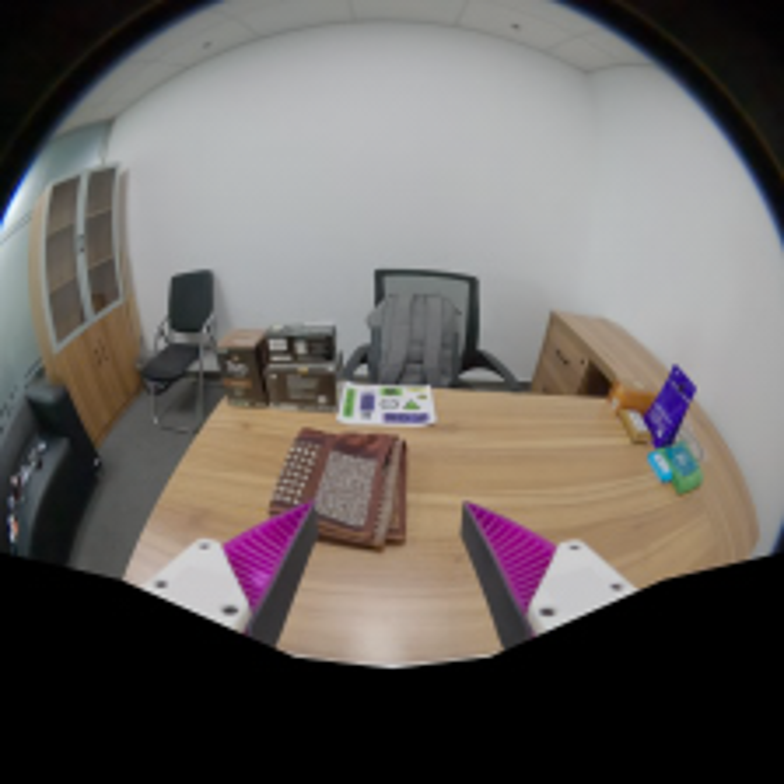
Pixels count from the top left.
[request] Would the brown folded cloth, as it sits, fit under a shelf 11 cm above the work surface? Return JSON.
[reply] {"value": true}
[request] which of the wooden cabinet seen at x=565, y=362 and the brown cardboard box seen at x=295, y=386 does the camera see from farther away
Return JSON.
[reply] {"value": "wooden cabinet"}
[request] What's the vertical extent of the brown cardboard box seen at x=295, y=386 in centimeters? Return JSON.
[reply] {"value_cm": 9.2}
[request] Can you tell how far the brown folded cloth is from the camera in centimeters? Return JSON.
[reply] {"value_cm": 42.1}
